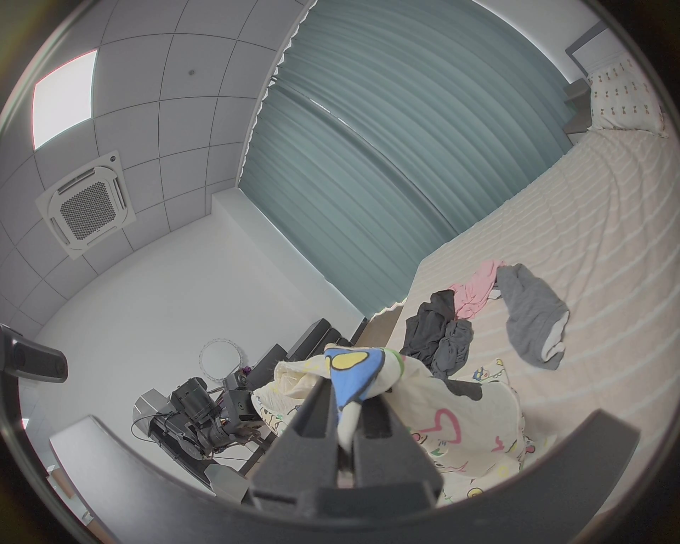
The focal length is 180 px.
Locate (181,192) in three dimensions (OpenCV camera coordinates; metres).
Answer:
(-1.999, -0.999, 1.749)

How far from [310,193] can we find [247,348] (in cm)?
197.3

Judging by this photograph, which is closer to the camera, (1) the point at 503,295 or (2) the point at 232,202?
(1) the point at 503,295

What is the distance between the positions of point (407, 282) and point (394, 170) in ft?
3.879

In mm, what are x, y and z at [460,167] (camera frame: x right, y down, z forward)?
(947, -817, 1157)

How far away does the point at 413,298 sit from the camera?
107.9cm

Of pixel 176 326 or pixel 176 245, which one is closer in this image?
pixel 176 326

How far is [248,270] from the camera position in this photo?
95.31 inches

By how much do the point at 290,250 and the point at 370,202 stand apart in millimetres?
1327

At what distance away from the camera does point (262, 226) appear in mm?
2453

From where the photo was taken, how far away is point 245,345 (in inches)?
77.38

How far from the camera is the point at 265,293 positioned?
7.885ft

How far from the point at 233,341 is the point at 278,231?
1.598 metres

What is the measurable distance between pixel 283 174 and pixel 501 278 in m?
2.305

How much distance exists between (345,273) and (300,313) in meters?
0.849

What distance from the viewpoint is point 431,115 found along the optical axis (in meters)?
1.048

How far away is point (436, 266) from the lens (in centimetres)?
115.1

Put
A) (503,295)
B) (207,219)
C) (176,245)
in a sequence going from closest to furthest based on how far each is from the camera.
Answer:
(503,295) → (176,245) → (207,219)

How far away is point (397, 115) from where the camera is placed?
3.821 feet

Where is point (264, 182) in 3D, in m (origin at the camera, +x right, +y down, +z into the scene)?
(-1.015, -1.213, 2.226)

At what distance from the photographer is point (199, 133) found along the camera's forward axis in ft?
4.441

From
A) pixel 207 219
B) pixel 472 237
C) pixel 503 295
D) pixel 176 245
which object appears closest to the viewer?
pixel 503 295

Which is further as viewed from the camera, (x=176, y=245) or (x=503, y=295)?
(x=176, y=245)
